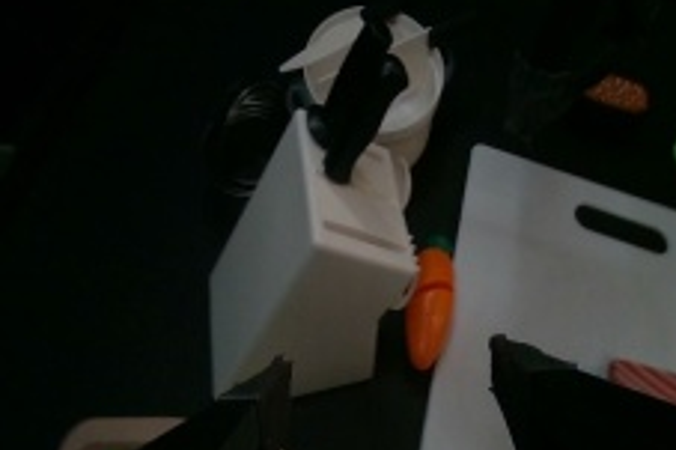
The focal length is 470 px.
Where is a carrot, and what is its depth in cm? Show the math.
Pixel: (433, 302)
Edge pixels: (406, 309), (451, 309)
Apparent size = 451 - 406 = 45 px
Physical size ≈ 3.2 cm
Depth = focal length × physical size / apparent size = 470 × 3.2 / 45 = 33.4 cm
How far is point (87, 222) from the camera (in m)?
0.368
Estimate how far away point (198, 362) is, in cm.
33.1
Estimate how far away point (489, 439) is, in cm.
32.9
